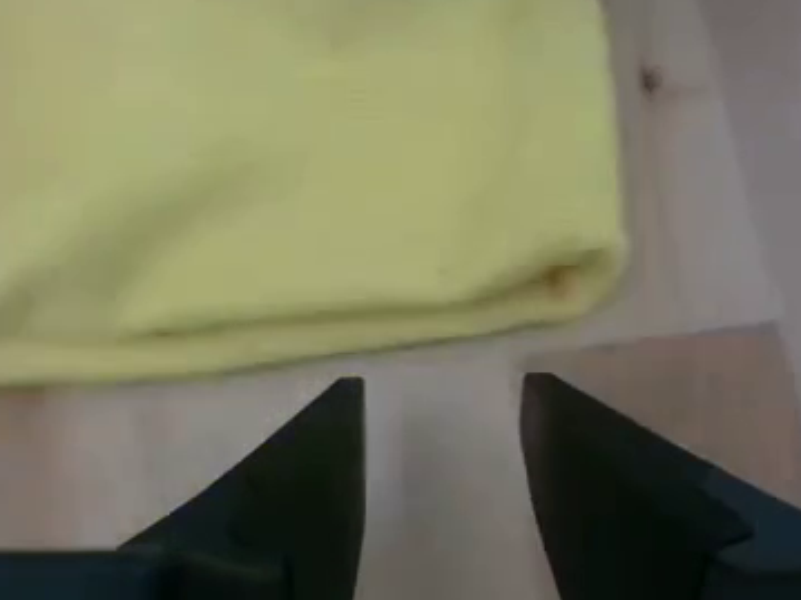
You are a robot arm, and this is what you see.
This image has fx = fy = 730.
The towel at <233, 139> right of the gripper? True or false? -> false
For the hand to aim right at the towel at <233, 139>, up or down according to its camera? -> up
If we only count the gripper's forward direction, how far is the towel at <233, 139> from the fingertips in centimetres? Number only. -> 4.0
